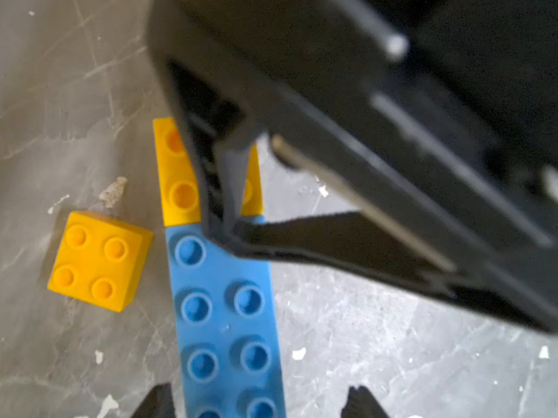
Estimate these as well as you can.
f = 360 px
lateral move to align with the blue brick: 0.3in left
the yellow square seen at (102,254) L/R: left
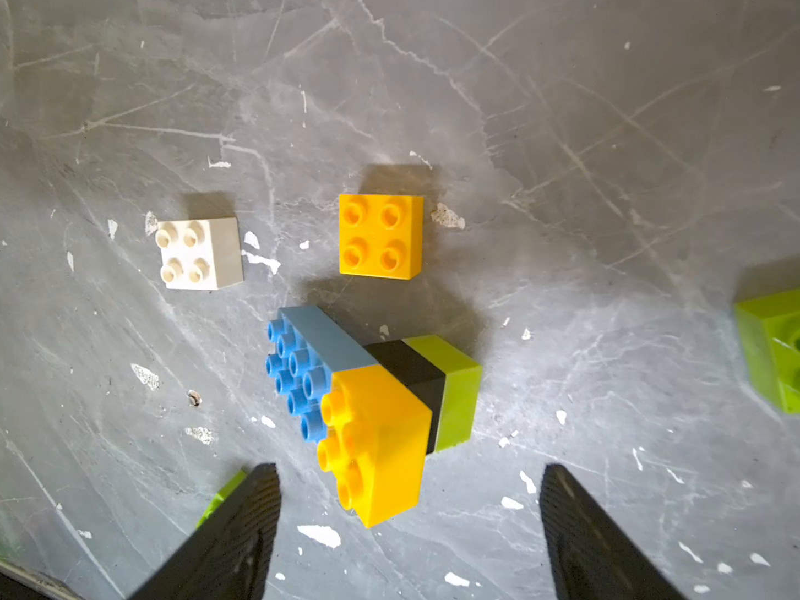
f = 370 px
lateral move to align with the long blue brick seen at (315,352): 1.3in left
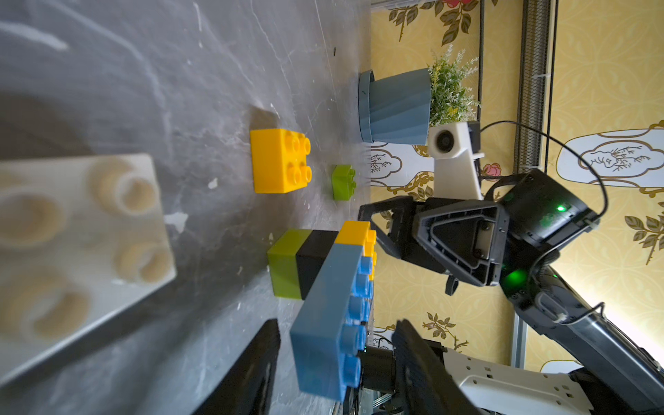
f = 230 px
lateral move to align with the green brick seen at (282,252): 1.2in left
